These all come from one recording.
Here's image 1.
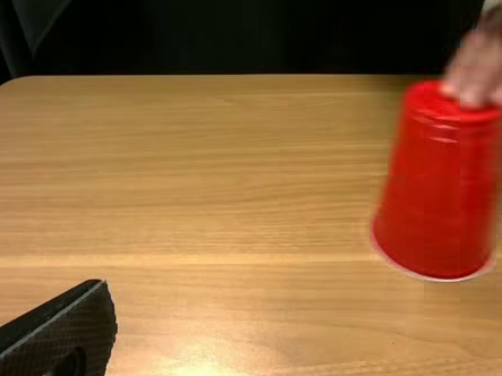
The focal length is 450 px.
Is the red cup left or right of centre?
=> right
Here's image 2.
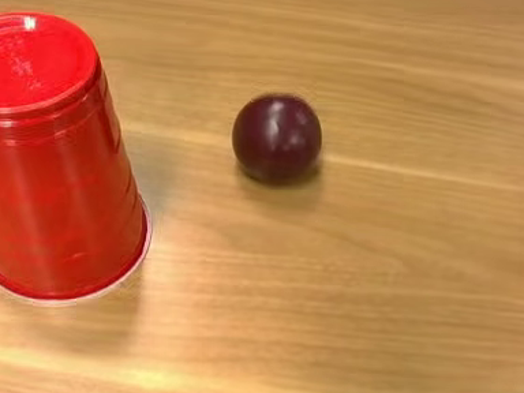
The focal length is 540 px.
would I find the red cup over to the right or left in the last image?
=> left
